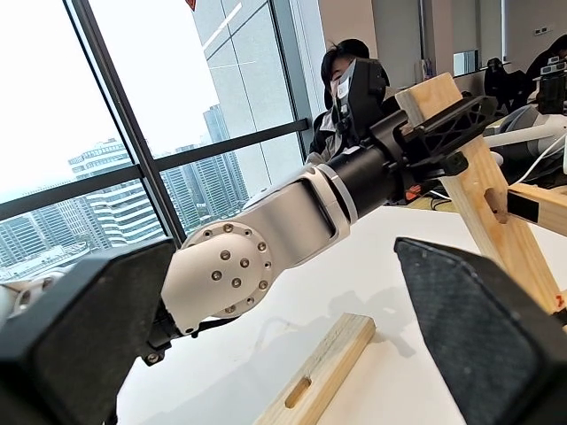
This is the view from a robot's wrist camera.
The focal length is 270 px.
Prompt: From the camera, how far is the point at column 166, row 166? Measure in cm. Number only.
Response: 146

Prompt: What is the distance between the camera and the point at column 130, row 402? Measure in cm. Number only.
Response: 30

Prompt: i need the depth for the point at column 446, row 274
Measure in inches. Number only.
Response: 3

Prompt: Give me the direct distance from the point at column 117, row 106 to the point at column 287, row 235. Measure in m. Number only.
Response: 1.40

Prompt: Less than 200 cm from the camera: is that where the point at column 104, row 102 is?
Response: Yes

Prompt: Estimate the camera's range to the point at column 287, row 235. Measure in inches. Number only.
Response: 7

